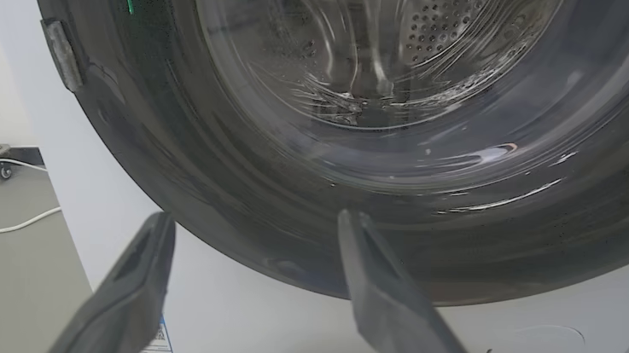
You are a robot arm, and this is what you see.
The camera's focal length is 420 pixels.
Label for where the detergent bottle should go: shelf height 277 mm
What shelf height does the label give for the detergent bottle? The label gives a shelf height of 277 mm.
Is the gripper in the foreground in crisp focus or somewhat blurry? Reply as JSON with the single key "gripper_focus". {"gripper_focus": "somewhat blurry"}
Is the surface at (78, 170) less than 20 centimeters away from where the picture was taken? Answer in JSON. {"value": false}
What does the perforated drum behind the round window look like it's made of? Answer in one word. Metal
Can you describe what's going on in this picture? A two-fingered gripper is held in front of a white front-loading washing machine with a large, round, dark-rimmed door. Through the clear middle of the door you can see part of a perforated drum. On the left, a strip of greyish floor shows with a white cable on it.
